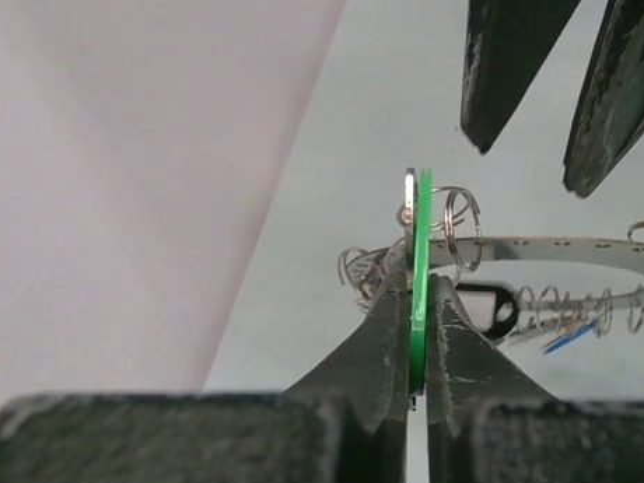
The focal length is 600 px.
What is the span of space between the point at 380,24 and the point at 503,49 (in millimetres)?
518

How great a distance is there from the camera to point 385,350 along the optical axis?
9.6 centimetres

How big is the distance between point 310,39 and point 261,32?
6.2cm

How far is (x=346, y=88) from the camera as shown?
645 mm

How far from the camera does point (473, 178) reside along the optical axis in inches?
19.01

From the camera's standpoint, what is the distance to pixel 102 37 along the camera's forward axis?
564 mm

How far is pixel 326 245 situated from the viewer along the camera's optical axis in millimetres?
596

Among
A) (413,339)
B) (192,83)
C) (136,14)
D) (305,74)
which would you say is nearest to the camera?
(413,339)

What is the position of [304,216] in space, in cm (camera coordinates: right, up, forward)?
(-1.5, 2.6, 63.4)

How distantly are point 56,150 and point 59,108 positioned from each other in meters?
0.036

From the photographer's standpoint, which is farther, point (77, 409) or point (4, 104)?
point (4, 104)

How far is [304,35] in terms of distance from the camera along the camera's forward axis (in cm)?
68.1

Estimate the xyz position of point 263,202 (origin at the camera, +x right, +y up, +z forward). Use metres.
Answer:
(-0.061, 0.044, 0.689)

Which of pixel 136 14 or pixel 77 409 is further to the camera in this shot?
pixel 136 14

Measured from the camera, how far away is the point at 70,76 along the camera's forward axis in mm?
556

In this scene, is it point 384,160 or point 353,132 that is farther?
point 353,132

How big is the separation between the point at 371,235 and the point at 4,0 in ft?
1.152

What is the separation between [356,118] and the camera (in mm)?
618

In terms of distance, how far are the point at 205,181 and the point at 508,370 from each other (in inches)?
22.89

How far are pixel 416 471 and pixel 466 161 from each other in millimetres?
431

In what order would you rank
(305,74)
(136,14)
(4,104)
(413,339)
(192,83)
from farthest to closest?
(305,74) → (192,83) → (136,14) → (4,104) → (413,339)

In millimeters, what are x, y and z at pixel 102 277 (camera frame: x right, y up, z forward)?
(-198, -33, 603)

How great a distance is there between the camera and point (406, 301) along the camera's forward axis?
12.2 centimetres
